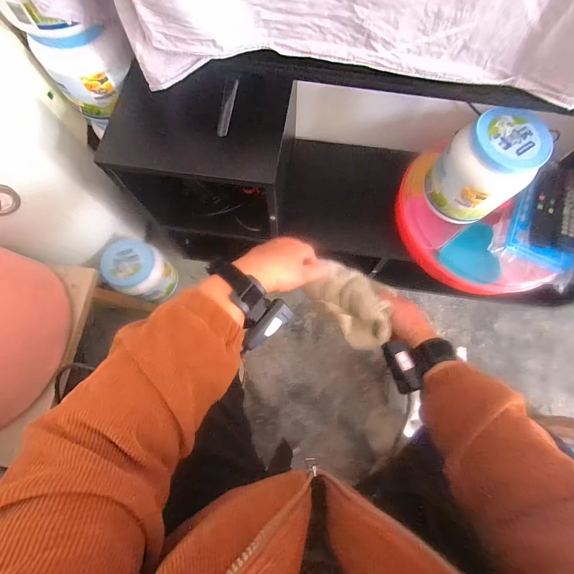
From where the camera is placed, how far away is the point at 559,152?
66.5cm

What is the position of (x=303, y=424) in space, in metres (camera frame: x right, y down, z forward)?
(0.042, 0.357, 0.744)

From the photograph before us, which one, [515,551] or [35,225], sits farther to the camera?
[35,225]

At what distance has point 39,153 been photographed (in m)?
0.50

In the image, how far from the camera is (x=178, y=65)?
0.42 m

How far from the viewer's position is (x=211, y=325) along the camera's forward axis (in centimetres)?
27.6

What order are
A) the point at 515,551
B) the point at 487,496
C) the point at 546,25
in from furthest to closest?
the point at 546,25 > the point at 487,496 > the point at 515,551

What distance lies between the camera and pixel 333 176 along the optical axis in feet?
2.53

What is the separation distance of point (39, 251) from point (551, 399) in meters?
1.26

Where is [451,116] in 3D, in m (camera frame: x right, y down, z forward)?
(0.346, -0.357, 0.604)

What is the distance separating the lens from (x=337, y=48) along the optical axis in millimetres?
387

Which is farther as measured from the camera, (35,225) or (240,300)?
(35,225)

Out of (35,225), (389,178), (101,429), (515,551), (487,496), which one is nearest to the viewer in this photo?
(101,429)

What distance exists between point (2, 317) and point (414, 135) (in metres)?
0.83

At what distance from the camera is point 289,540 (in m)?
0.19

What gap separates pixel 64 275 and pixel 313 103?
2.112ft

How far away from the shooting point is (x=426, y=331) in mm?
438

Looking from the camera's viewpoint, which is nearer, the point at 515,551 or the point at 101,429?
the point at 101,429

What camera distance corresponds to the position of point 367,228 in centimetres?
77.2

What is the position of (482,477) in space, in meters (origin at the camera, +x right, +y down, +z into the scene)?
(0.200, 0.195, 0.294)

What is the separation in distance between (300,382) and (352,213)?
0.48m

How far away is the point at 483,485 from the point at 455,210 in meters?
0.44

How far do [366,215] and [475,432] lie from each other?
0.57 m
